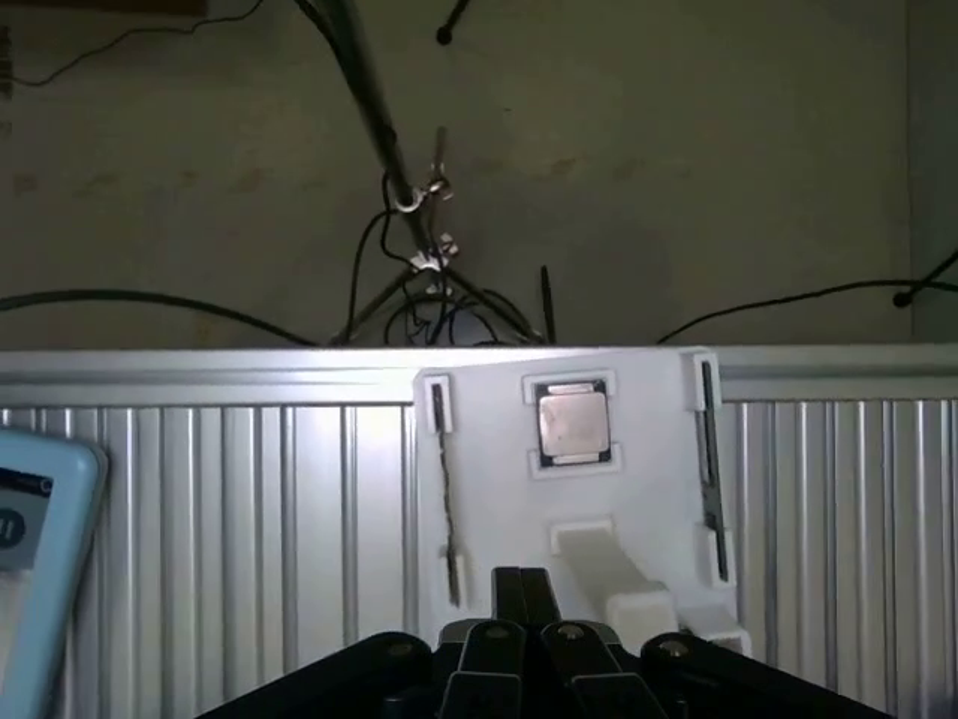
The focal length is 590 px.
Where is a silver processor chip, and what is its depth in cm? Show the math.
Position in the image: (574, 411)
Edge pixels: (570, 384), (576, 463)
Apparent size = √((576 − 570)² + (463 − 384)²) = 79 px
True size ≈ 4.9 cm
Distance from the camera = focal length × true size / apparent size = 590 × 4.9 / 79 = 36.6 cm
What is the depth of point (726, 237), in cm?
127.1
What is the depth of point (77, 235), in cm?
123.5
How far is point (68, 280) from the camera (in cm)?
123.0
